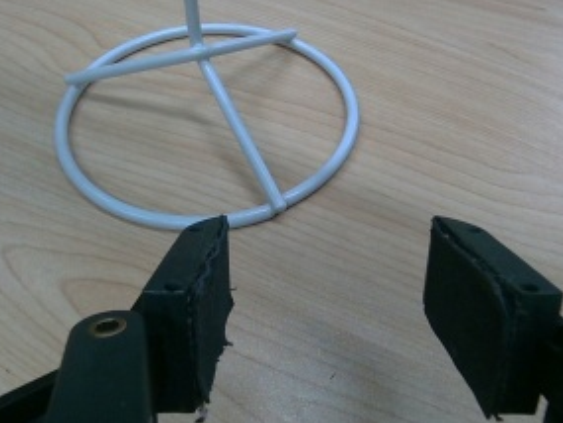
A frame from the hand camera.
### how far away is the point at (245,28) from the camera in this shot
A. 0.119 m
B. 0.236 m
B. 0.236 m

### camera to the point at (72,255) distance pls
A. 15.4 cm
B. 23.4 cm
A. 15.4 cm

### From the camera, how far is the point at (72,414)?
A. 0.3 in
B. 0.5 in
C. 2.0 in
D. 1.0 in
C. 2.0 in

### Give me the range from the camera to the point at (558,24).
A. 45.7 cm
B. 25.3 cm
B. 25.3 cm

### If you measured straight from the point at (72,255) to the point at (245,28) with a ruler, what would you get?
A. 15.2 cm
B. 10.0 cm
A. 15.2 cm

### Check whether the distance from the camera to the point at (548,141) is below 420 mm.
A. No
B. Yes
B. Yes

